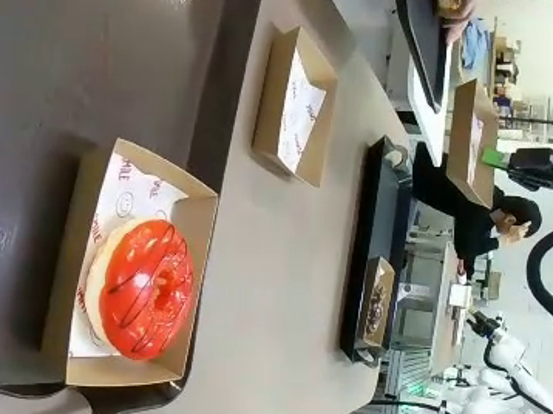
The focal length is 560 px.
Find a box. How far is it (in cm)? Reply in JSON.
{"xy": [195, 212], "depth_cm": 41.2}
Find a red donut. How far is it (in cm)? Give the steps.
Pixel: (139, 278)
Edges: (139, 221), (139, 359)
Span in the image = 359 - 221 = 138 px
Physical span ~ 9.0 cm
Depth = focal length * physical span / span in the image = 560 * 9.0 / 138 = 36.5 cm
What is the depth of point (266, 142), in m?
0.53
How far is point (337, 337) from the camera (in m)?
0.89
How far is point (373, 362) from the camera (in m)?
1.03
